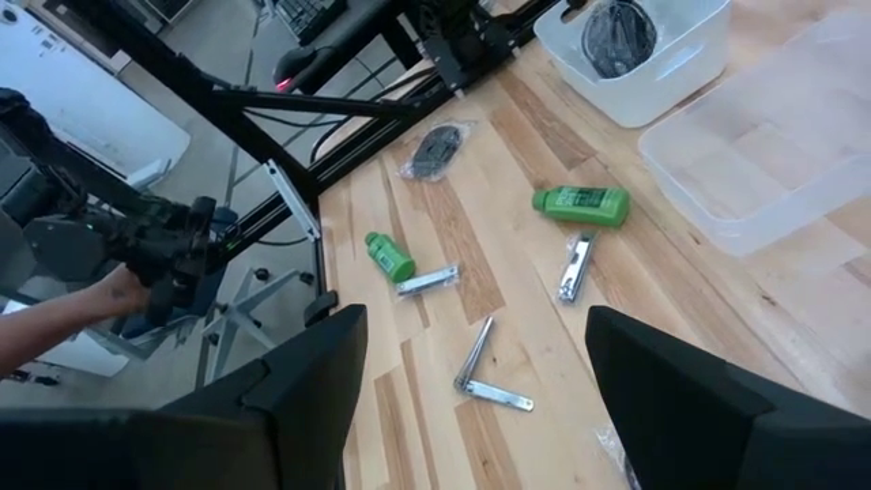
how much do we shift the wrist sideways to center the fingers on the green cap seen at <539, 198>
[cm] Answer in a sentence.
In the left-right direction, the green cap seen at <539, 198> is displaced from the claw by 10.5 cm right.

how far is the green cap seen at <539, 198> in front of gripper along the direction its pointing
[cm] Answer in a sentence.
Looking down the gripper's axis, the fingertips are behind the green cap seen at <539, 198> by 37.9 cm.

